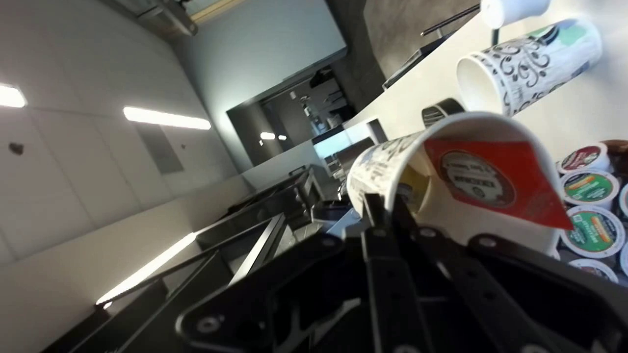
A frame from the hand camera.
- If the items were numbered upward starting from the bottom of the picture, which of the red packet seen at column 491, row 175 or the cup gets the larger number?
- The cup
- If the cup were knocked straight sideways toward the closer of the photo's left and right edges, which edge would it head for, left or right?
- Right
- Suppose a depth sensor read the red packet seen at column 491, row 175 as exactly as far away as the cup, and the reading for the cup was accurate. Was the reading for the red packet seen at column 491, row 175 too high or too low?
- Too high
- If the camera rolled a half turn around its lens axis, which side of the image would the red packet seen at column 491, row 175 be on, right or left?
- Left
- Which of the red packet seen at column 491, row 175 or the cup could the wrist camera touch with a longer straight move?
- The cup
